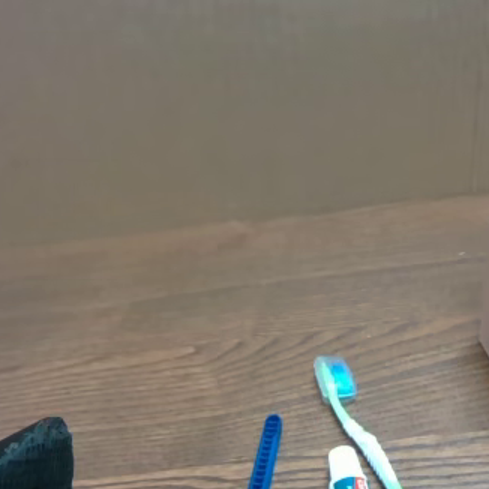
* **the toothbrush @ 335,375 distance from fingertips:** 9.6in.
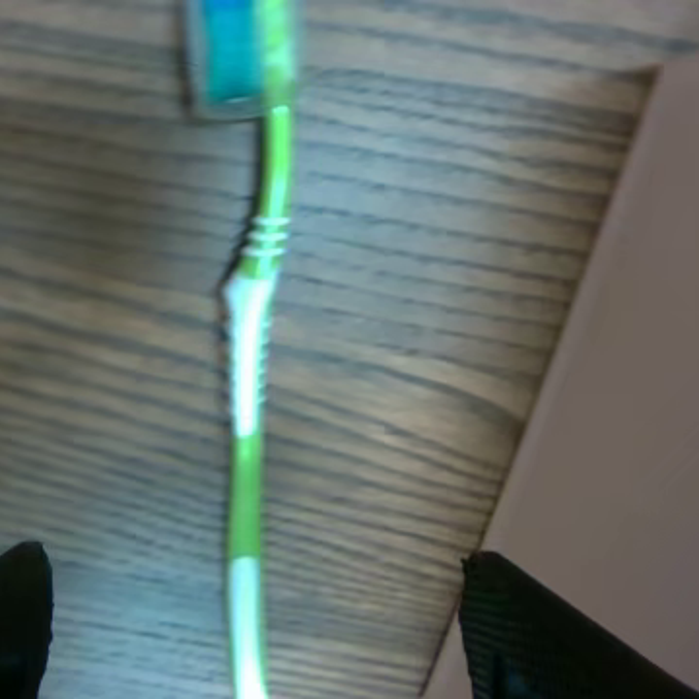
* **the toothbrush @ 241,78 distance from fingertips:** 4.1in.
